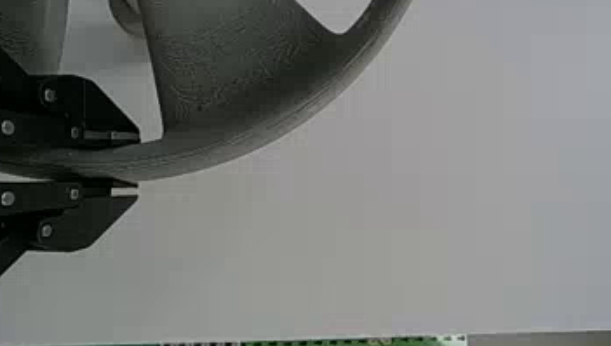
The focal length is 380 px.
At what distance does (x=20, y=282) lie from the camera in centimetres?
32.7

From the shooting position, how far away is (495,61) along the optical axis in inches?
15.52

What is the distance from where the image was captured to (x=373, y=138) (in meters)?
0.37

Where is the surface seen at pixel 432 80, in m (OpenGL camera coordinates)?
(0.128, 0.094, -0.384)

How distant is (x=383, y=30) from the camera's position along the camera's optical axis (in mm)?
145

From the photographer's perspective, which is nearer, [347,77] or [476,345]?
[347,77]

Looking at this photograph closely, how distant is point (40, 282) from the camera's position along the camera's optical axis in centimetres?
32.9

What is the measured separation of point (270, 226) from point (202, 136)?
228 millimetres

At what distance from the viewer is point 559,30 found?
406 mm

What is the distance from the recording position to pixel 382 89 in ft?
1.24

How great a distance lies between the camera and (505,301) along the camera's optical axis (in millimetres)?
388

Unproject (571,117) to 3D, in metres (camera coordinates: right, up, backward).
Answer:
(0.280, 0.059, -0.404)

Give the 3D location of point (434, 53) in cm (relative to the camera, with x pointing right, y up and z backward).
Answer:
(13.1, 12.3, -38.6)

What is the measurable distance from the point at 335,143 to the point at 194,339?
228 millimetres

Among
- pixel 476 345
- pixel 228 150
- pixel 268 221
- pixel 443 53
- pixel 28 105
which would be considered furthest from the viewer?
pixel 476 345

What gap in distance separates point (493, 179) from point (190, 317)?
32.7 centimetres

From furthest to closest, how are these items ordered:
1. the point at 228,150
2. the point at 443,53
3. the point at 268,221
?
the point at 443,53
the point at 268,221
the point at 228,150

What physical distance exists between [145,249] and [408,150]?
0.27 metres

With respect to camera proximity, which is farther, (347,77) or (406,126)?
(406,126)

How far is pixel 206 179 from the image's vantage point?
0.35 m

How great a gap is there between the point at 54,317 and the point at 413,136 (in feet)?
1.24

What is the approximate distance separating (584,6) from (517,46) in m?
0.09

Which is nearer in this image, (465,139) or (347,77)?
(347,77)
